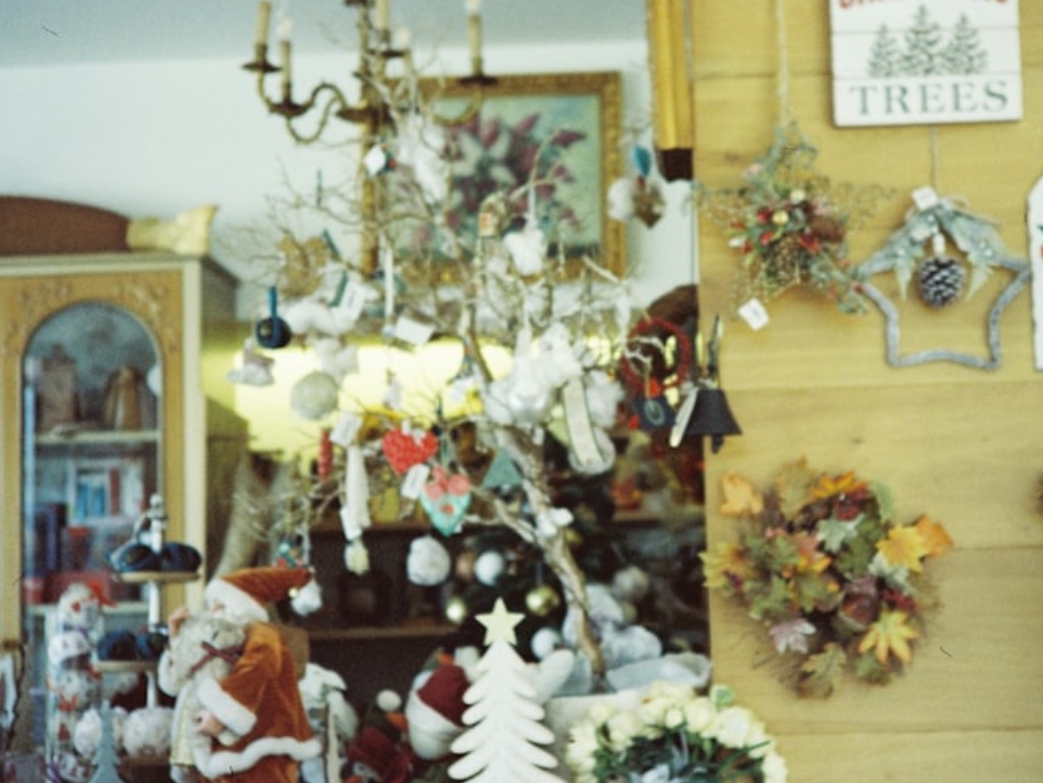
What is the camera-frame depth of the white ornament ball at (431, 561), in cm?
398.6
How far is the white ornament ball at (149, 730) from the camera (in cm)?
309.8
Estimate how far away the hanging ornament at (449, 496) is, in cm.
316.6
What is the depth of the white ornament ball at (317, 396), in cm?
343.0
